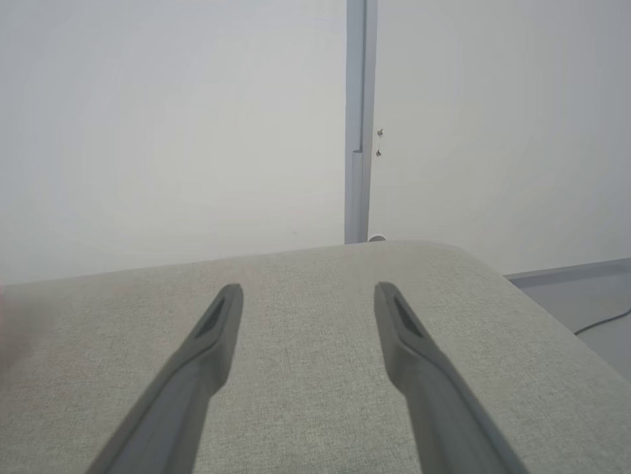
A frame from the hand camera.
**Is pixel 349,43 or is pixel 538,55 the farther one from the camera? Answer in JSON.**
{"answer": "pixel 538,55"}

**If you stretched a string from pixel 298,449 straight to pixel 390,53, how long would it be, in inches? Answer in JSON.**
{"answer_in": 23}

**Depth reading at pixel 102,278, in inches? Answer in JSON.**
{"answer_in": 16}

**Which has more distance from the camera: pixel 239,202 or pixel 298,449? Answer in JSON.**
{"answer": "pixel 239,202"}

**Say whether pixel 152,211 is located less than 10in from the camera that shot this. Answer in JSON.**
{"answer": false}

**Camera-to-pixel 390,53 range, in inches? Answer in JSON.**
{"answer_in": 22}

**I need the actual distance from pixel 349,43 to pixel 538,55, not the on-screen one. Measure in inches. Answer in JSON.**
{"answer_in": 15}

